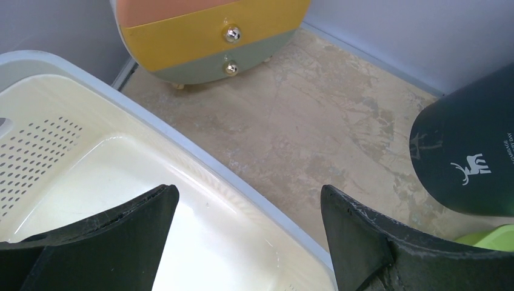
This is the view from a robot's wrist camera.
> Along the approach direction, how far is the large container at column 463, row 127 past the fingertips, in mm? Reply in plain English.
The axial distance from the jaws to the large container at column 463, row 127 is 184 millimetres.
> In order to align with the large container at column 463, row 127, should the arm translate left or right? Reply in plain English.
To center on the large container at column 463, row 127, the arm must translate right.
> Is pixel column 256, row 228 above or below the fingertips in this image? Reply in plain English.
In the image, pixel column 256, row 228 is below the fingertips.
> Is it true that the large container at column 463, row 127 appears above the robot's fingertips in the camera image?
Yes.
